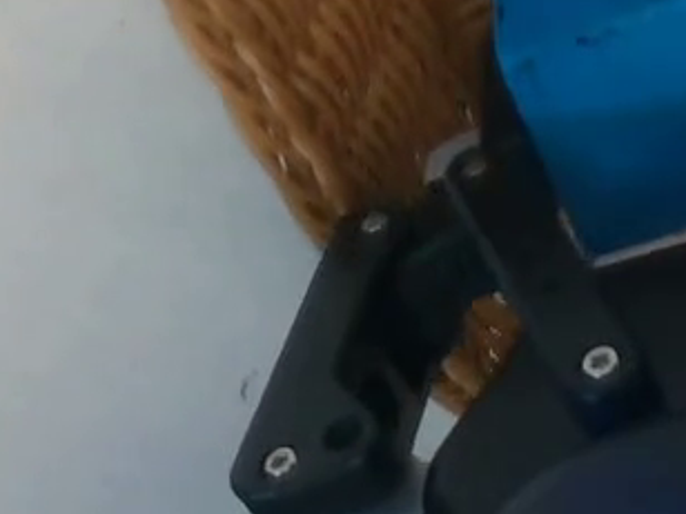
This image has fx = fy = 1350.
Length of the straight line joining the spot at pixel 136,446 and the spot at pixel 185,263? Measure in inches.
About 3 in

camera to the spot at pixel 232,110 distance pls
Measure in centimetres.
About 26 cm

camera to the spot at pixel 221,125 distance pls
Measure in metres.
About 0.35 m

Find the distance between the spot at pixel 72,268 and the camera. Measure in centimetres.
About 39 cm

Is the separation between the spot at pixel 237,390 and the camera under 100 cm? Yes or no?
Yes

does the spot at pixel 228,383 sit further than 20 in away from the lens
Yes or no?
No

